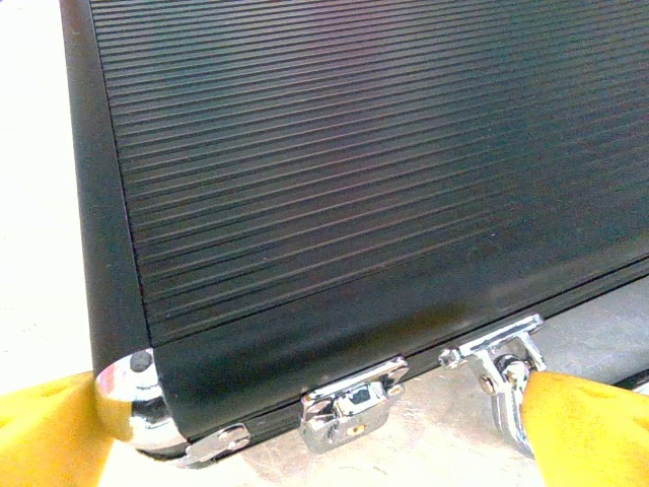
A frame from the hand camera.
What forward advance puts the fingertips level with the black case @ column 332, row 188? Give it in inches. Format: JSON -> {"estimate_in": 1.2}
